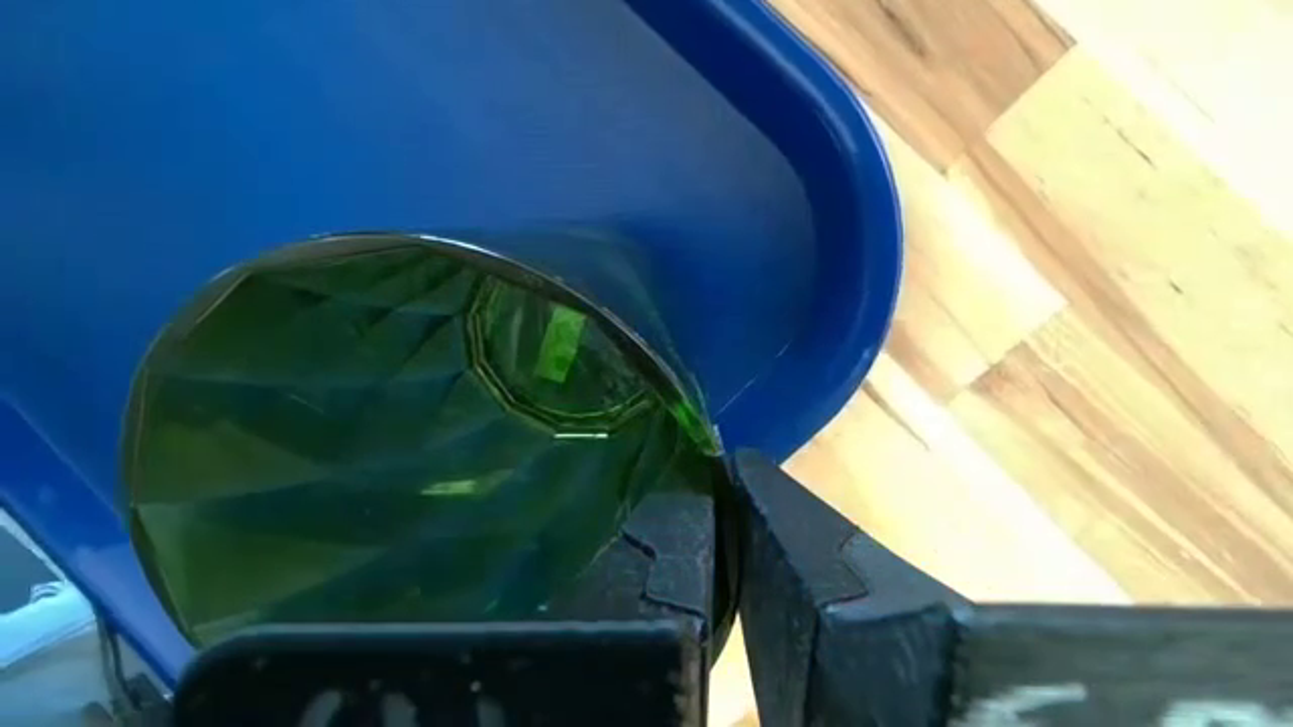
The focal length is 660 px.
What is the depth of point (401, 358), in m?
0.14
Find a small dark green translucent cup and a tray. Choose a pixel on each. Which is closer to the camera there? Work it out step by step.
Small dark green translucent cup: pixel (415, 414), depth ≈ 14.6 cm
Tray: pixel (227, 128), depth ≈ 24.3 cm
Comparison: 14.6 < 24.3
Answer: small dark green translucent cup
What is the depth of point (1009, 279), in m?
0.18
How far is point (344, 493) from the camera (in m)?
0.13
